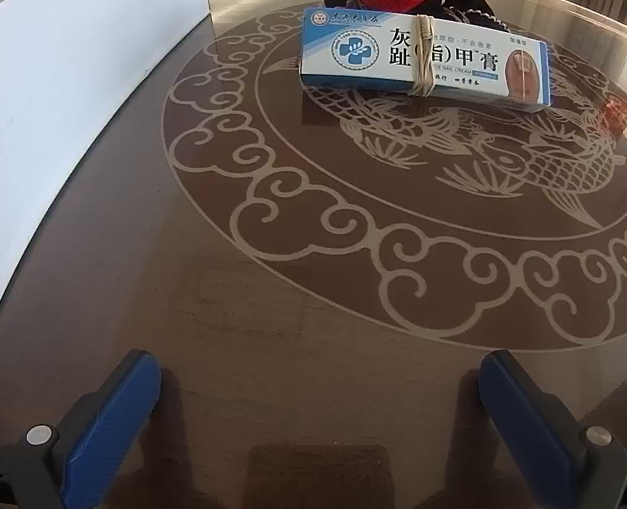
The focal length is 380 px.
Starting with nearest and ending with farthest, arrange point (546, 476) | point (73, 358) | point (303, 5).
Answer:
point (546, 476) → point (73, 358) → point (303, 5)

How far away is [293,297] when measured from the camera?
127 mm

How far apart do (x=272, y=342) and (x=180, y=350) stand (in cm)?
3.1

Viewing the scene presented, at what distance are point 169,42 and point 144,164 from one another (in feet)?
0.425

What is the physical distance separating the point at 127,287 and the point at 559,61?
1.137 ft

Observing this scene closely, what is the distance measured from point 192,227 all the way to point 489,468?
0.445ft

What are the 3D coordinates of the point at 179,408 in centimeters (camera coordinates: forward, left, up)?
(10.6, 4.2, -4.8)

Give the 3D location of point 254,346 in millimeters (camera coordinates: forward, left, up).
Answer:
(118, 19, -29)

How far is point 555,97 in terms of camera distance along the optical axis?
203 millimetres

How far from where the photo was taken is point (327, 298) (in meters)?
0.126

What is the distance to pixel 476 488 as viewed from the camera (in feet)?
0.294

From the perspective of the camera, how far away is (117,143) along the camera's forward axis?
0.175 m

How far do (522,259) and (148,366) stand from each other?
0.138 metres

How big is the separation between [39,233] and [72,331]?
61 mm

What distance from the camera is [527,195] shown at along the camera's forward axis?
152 mm

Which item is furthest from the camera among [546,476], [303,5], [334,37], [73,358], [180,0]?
[303,5]

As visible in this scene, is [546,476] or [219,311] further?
[219,311]

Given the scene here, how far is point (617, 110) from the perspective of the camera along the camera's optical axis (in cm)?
20.4

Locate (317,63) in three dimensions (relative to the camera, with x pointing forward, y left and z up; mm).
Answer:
(171, -2, 94)

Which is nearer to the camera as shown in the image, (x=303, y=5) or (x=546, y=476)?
(x=546, y=476)

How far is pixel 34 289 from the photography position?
128 millimetres

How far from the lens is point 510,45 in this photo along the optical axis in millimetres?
163

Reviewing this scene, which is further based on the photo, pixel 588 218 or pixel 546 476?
pixel 588 218
